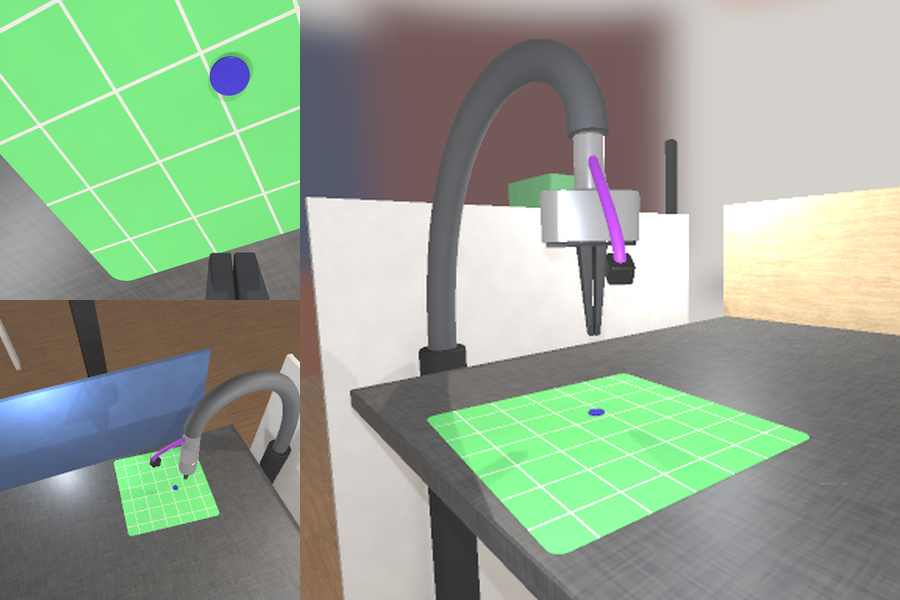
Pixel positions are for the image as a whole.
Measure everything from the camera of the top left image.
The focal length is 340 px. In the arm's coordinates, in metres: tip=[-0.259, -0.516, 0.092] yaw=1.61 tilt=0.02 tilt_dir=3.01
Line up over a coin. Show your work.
Coin: pixel (229, 75)
Spot straight below the gripper: (217, 131)
Gap right in the picture ~ 0.005 m
Gap up in the picture ~ 0.035 m
Picture right, in the arm's axes = (cos(yaw), sin(yaw)) = (cos(1.61), sin(1.61)) = (-0.039, 0.999)
Picture up, in the arm's axes = (-sin(yaw), cos(yaw)) = (-0.999, -0.039)
Move = gap right * picture right + gap up * picture up = 0.005 * (-0.039, 0.999) + 0.035 * (-0.999, -0.039) = (-0.035, 0.004) m
Goal = tip + move = (-0.259, -0.516) + (-0.035, 0.004) = (-0.294, -0.512) m
Distance to move = sqrt((-0.035)**2 + 0.004**2) = 0.035 m
Already lined up (within 0.02 m)? 0.035 >= 0.02, so no
